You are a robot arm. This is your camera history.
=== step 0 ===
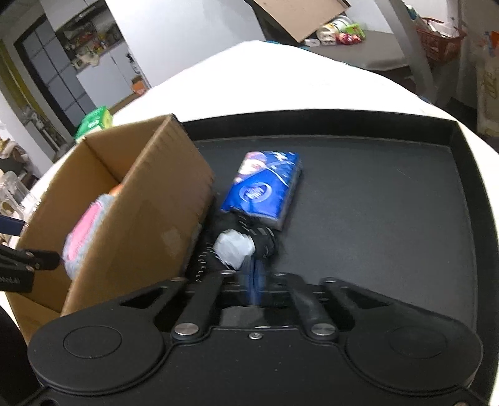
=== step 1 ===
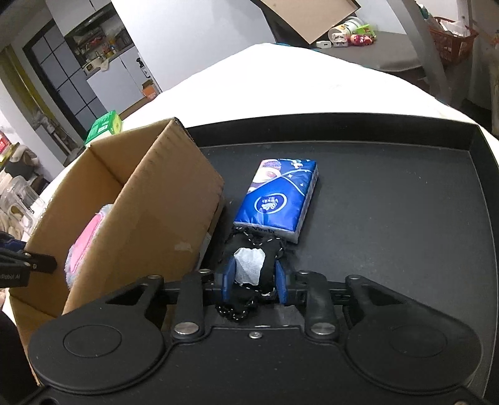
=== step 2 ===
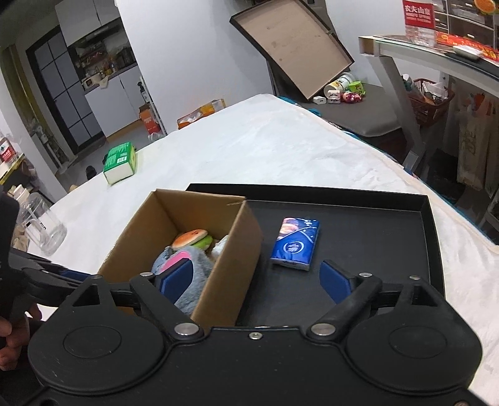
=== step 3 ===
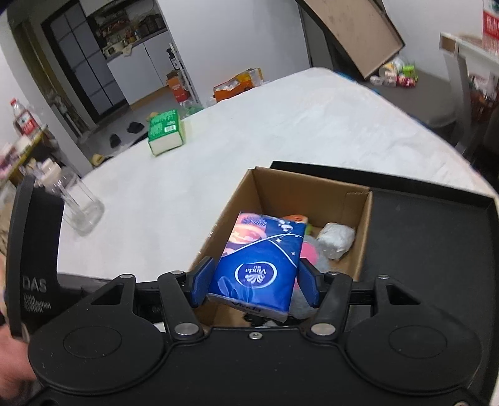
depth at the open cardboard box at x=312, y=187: 25 cm
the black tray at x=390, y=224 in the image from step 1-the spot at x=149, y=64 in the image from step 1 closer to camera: The black tray at x=390, y=224 in the image from step 1
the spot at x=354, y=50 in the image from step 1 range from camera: 45 cm
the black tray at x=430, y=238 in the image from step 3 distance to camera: 24 cm
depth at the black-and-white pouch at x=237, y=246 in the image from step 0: 15 cm
